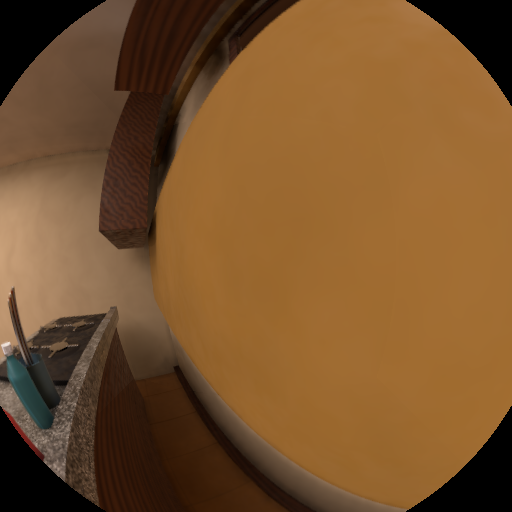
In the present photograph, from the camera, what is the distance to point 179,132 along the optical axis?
0.879 meters

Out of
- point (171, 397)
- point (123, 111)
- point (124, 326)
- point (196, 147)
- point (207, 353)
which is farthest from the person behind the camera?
point (124, 326)

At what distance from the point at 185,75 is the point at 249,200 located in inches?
57.52

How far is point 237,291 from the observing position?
0.190 meters

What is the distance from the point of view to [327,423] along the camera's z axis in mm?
97

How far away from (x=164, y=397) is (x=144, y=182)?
181.4 centimetres

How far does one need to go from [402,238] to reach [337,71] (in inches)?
4.78

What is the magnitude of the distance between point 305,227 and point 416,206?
0.231 ft

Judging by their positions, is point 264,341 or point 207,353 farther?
point 207,353

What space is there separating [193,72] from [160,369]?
105.96 inches

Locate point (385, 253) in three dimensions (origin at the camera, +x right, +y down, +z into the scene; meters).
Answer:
(0.065, -0.001, 0.073)

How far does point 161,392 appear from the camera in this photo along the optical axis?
1.237m

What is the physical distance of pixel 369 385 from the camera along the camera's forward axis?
0.075 metres

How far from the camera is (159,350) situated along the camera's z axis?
1.587 meters

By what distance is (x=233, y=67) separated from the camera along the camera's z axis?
0.166 metres

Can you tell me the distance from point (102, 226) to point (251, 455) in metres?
1.388

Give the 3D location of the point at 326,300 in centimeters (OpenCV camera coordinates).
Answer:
(4.4, 2.8, 10.4)

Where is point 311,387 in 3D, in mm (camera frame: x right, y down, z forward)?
(45, 107, 113)

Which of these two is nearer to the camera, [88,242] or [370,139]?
[370,139]

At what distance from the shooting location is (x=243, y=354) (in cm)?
19.4

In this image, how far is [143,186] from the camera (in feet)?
2.463

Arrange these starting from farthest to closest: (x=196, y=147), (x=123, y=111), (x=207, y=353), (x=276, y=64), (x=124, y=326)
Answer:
(x=124, y=326) → (x=123, y=111) → (x=207, y=353) → (x=196, y=147) → (x=276, y=64)

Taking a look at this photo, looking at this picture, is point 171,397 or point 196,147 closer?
point 196,147
